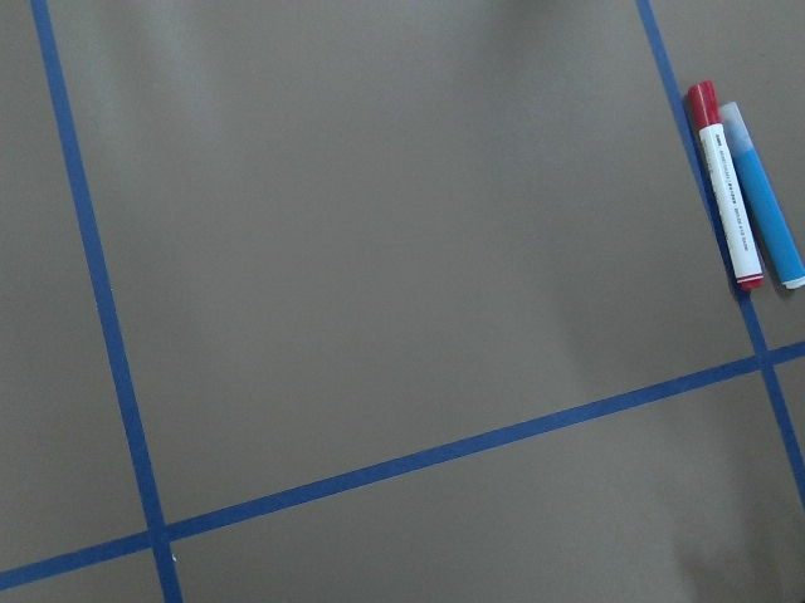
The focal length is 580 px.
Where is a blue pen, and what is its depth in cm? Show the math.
Location: (767, 212)
Opposite edges: (722, 105), (798, 286)
Span in pixels = √((798 − 722)² + (286 − 105)²) = 196 px
True span ≈ 13.2 cm
Depth = focal length × true span ÷ span in pixels = 580 × 13.2 ÷ 196 = 39.1 cm
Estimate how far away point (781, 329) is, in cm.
39.5
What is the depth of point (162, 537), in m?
0.34
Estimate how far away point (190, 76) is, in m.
0.38
